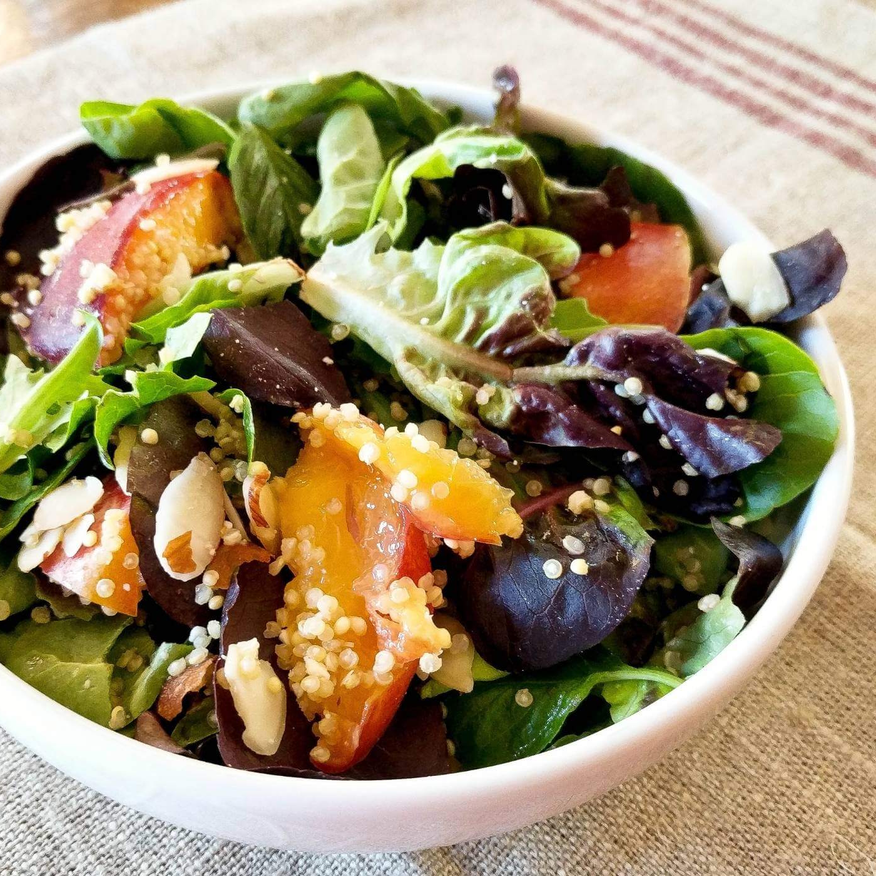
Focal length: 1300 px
> Is the distance from the camera to the white ceramic bowl at (280, 799) greater than the distance to the salad in bowl at (364, 430)?
No
> Report the point-to-point distance between the curly lettuce leaf at (445, 308) and the point at (794, 706). In centimeters, please. Digits only.
9.8
> camera to the bowl rim distance pls
In centimeters, please. Digits only.
17.9
> Where along the depth axis is the baby spinach leaf at (537, 721), counting from the camera (centimeters)? Digits only.
20.7
> How far is the point at (794, 706) from me, looking through this camera (centimeters)? Digits only.
24.1
> Please compute the straight-line distance between the salad in bowl at (364, 430) and the bowl rim at (231, 779). In centimeters, please. Digits only.
5.7
> What's the camera's distance to the curly lettuce leaf at (445, 308) (centimeters)? Digits only.
23.3
